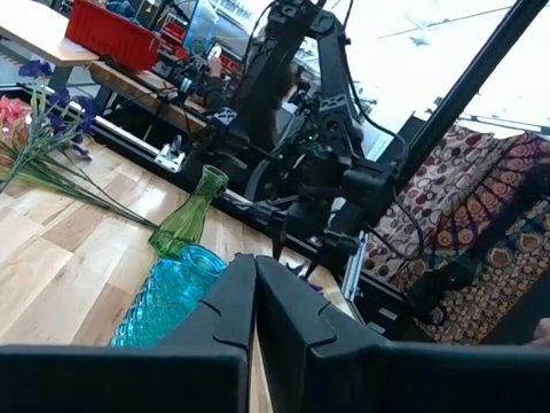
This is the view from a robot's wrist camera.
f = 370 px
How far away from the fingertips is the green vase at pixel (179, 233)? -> Something like 14.9 inches.
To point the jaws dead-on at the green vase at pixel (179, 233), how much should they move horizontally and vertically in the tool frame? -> Move 2.7 inches to the left and 5.4 inches down.
